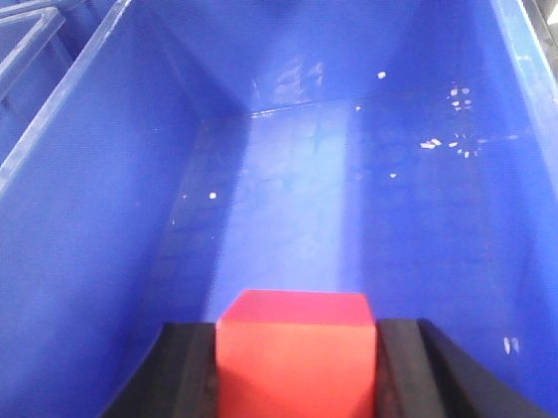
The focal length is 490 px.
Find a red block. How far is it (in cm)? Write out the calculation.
Pixel: (296, 352)
Edges: (220, 381), (374, 385)
Size in the image = sqrt((374 - 220)^2 + (385 - 381)^2) = 154 px
Real size ≈ 3.1 cm
Distance from the camera = focal length * real size / size in the image = 490 * 3.1 / 154 = 9.9 cm
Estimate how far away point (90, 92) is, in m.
0.44
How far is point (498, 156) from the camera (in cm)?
36.5
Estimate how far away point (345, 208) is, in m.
0.47
